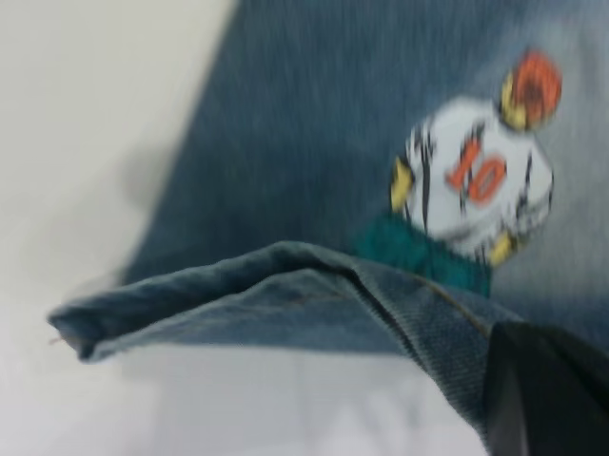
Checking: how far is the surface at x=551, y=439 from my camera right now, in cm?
8.3
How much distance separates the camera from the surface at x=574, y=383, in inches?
3.9
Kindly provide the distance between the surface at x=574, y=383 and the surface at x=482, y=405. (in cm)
2.3
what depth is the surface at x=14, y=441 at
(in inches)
10.5
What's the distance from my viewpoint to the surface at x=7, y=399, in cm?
26.4
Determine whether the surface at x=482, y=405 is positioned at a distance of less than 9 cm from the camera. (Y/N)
N
